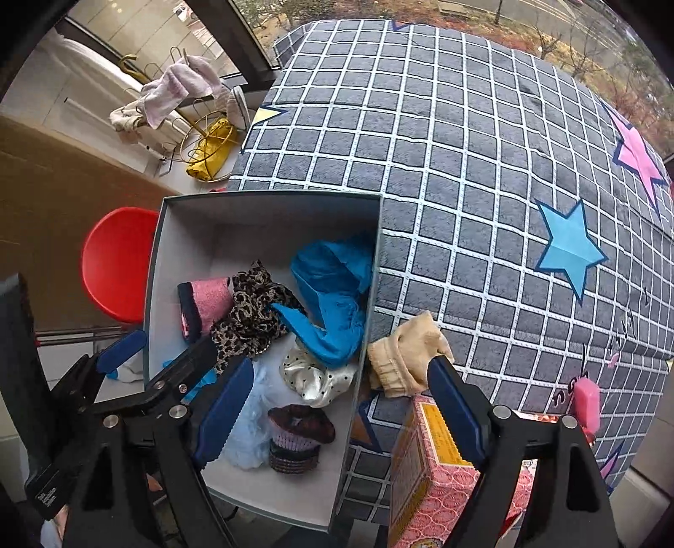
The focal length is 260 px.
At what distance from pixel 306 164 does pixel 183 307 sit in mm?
208

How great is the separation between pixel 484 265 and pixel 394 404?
6.81 inches

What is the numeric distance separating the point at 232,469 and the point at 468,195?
401 mm

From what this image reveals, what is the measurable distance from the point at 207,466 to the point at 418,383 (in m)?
0.248

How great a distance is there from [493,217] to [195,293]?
319 mm

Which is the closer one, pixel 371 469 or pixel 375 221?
pixel 375 221

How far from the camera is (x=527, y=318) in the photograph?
22.6 centimetres

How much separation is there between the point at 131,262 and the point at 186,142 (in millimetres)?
785

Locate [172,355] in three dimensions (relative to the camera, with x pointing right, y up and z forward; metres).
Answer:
(-0.182, -0.073, 0.234)

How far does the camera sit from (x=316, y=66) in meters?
0.283

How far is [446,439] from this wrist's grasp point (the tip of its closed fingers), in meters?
0.108

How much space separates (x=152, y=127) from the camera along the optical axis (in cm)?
47.6

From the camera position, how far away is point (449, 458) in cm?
12.6

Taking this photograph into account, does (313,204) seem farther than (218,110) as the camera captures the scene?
No

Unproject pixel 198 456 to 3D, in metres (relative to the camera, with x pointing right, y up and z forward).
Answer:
(-0.043, -0.051, 0.058)

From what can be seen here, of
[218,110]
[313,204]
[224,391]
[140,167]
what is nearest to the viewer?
[224,391]

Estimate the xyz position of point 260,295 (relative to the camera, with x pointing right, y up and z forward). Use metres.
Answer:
(-0.076, -0.007, 0.241)

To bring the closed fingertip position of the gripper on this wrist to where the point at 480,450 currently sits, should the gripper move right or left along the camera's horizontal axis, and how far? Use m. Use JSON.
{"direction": "right", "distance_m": 0.042}

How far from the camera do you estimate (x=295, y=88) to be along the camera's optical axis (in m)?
0.285

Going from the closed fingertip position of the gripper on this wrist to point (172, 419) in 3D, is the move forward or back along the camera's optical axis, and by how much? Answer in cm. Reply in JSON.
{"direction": "back", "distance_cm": 6.4}

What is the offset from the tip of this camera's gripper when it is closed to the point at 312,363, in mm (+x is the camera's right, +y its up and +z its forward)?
(-25, -32, 101)

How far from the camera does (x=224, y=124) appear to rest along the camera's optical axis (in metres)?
0.833

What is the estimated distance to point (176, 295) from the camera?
23.7 centimetres

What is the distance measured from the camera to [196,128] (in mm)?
736

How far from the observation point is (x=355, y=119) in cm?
27.0

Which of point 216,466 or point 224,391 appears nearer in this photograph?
point 224,391

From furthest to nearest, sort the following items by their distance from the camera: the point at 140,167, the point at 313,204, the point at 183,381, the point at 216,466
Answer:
the point at 140,167, the point at 216,466, the point at 313,204, the point at 183,381
